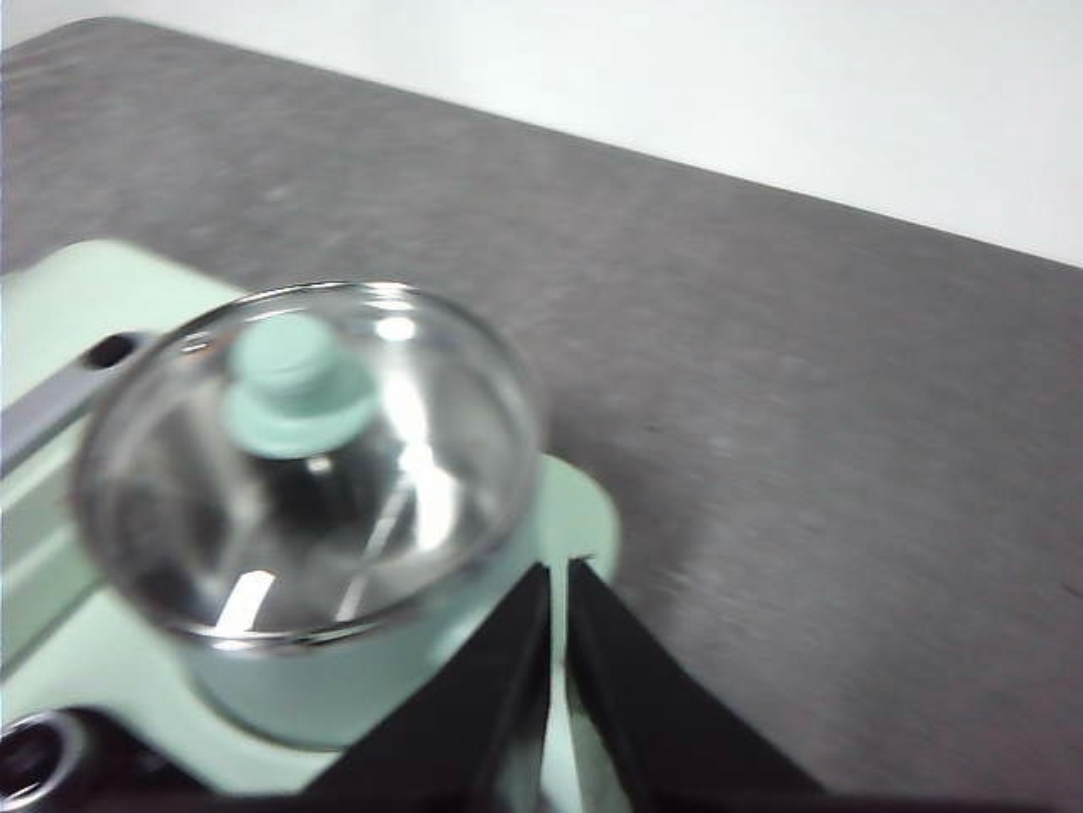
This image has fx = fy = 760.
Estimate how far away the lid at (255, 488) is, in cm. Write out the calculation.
Real size ≈ 15.2 cm
Edges: (108, 575), (503, 345)
Size in pixels = √((503 − 108)² + (575 − 345)²) = 457 px
Distance from the camera = focal length × real size / size in pixels = 760 × 15.2 / 457 = 25.3 cm
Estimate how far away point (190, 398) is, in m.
0.305
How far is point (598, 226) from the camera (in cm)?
60.8
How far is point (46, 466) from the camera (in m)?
0.315
